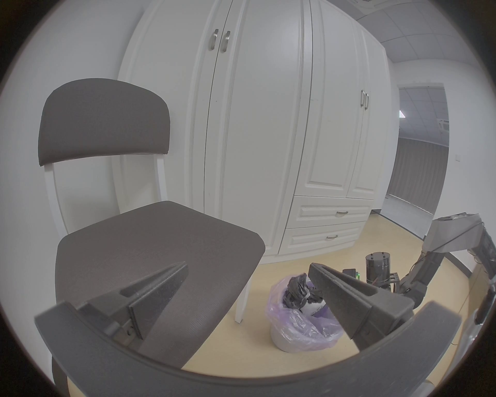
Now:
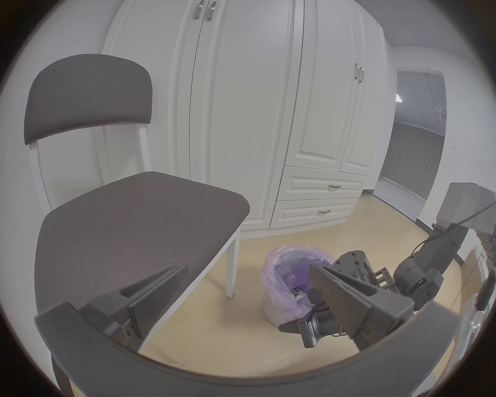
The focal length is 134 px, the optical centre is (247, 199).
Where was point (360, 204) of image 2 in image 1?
[367, 225]
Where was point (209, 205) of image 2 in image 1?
[229, 246]
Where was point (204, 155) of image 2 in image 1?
[218, 186]
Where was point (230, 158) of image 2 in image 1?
[242, 189]
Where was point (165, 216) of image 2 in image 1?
[190, 258]
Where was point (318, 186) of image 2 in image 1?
[326, 213]
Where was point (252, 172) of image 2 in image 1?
[263, 202]
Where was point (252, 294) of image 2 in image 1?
[260, 319]
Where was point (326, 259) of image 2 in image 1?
hidden
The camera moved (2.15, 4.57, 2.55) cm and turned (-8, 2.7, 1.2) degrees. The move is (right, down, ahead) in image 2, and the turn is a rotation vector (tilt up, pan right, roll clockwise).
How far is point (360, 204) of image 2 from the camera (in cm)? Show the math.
Same point in image 1: (367, 225)
Lens distortion: too large to triangulate
Estimated depth: about 148.3 cm
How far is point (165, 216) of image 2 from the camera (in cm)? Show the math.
Same point in image 1: (190, 258)
Lens distortion: too large to triangulate
Estimated depth: about 18.2 cm
